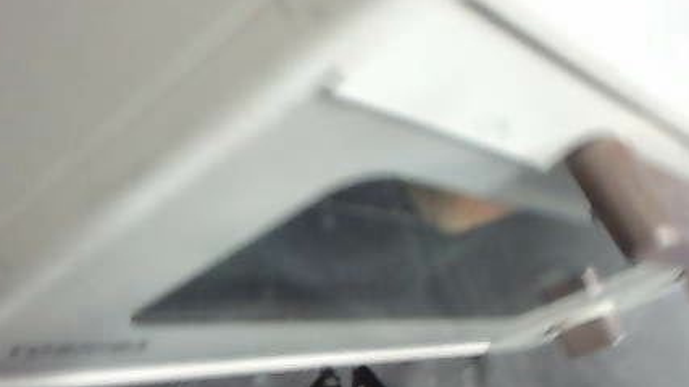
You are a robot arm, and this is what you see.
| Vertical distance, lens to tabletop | 9 inches. |
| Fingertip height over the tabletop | 6 inches. |
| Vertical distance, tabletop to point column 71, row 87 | 5 inches. |
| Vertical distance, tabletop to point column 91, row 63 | 6 inches. |
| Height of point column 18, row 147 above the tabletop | 5 inches. |
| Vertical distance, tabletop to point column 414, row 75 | 7 inches. |
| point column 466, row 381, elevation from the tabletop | 0 inches. |
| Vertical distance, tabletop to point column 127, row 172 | 6 inches. |
